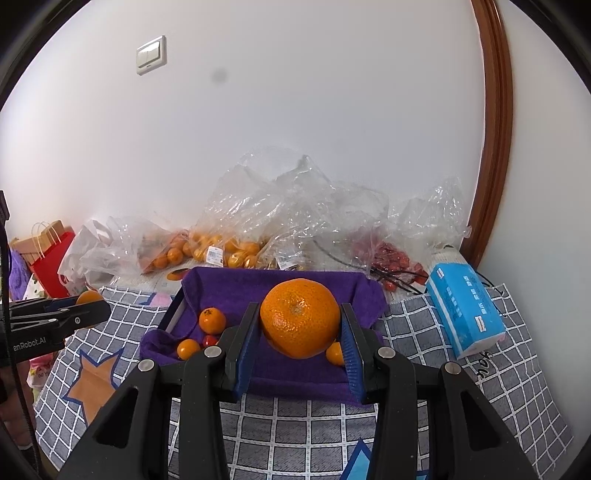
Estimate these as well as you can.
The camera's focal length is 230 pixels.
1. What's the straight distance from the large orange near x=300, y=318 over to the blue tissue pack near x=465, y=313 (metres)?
0.288
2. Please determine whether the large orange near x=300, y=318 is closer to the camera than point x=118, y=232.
yes
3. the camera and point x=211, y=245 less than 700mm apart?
yes
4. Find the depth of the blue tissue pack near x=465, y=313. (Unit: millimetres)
253
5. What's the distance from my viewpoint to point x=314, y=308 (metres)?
0.102
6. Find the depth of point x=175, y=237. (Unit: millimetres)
501
